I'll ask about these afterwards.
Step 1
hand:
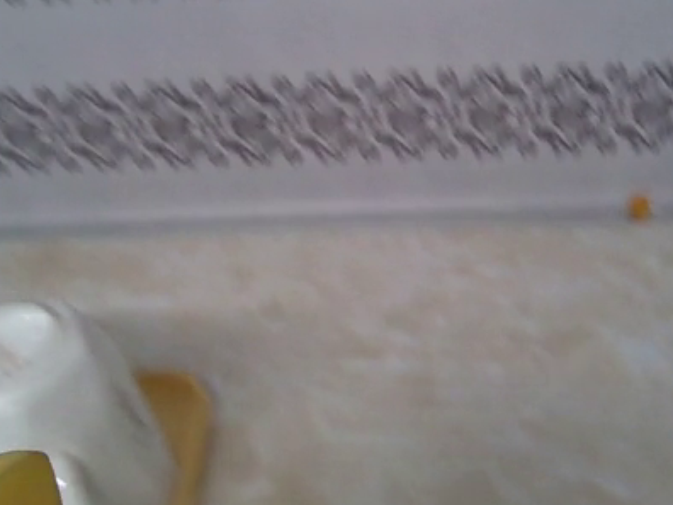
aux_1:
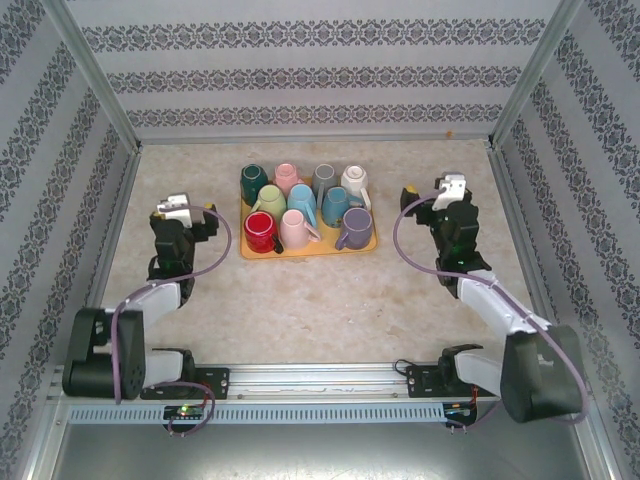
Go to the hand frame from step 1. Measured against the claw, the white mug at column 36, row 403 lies left.
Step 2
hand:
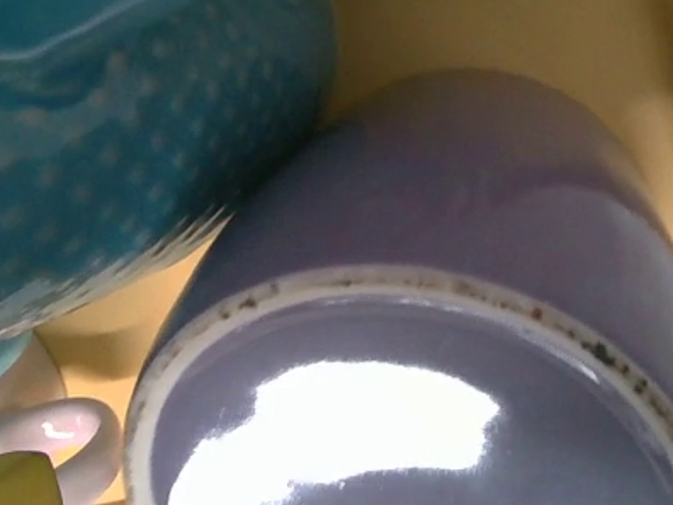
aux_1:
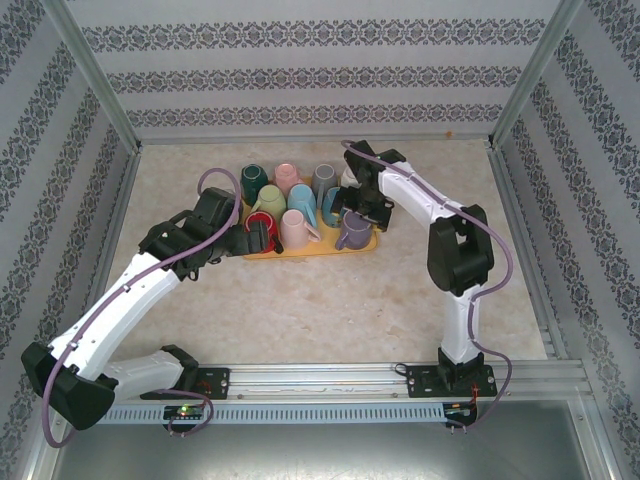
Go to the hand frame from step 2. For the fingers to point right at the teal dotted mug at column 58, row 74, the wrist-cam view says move up.
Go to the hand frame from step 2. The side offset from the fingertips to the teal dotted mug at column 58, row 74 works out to 3.4 centimeters to the left.
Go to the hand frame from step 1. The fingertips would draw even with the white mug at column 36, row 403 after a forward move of 12.6 centimeters.
